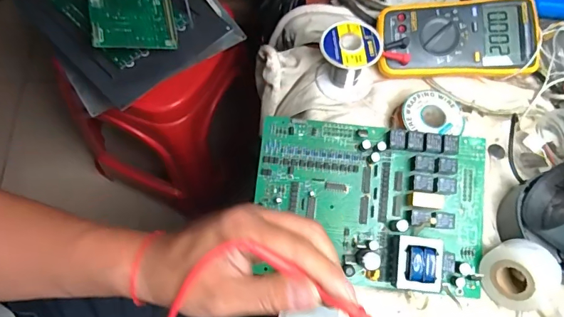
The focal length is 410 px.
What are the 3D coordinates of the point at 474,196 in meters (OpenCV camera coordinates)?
(0.194, 0.038, 0.409)

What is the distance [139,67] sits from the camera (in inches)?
25.22

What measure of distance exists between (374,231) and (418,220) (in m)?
0.043

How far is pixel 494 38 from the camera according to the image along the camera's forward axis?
466 mm

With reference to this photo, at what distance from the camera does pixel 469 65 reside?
46.3 cm

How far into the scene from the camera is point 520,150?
0.452 metres

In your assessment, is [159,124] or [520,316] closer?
[520,316]

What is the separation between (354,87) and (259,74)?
13.1 centimetres

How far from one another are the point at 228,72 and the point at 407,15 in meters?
0.385

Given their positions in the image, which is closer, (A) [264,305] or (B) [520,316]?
(A) [264,305]

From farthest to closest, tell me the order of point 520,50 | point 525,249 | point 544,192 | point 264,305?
point 520,50
point 544,192
point 525,249
point 264,305

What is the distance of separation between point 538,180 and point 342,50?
0.780 ft

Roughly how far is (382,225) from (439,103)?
5.94 inches

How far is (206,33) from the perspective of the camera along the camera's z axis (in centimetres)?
67.3

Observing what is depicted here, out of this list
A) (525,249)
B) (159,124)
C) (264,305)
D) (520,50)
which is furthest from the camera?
(159,124)

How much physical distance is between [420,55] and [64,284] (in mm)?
416

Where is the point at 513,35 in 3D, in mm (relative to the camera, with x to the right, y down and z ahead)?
(263, -140, 462)

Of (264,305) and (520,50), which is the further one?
(520,50)

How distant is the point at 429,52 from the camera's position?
1.517 ft

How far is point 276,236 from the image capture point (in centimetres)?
25.9

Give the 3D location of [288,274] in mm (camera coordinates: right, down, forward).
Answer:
(4, 71, 248)

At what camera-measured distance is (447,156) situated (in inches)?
15.83

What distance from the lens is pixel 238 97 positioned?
2.652 ft
